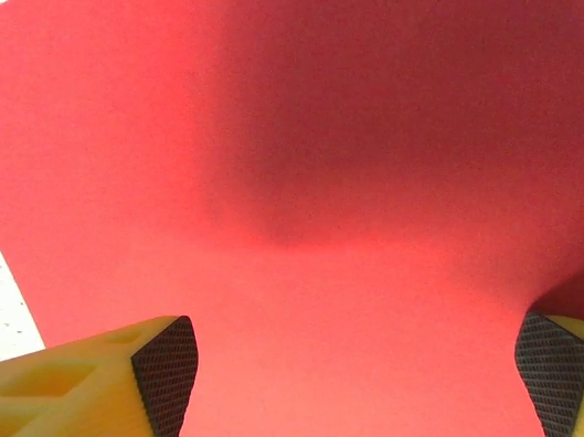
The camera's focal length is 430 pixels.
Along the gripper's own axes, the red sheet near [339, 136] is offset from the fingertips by 0.005 m left, 0.038 m up and 0.020 m forward.
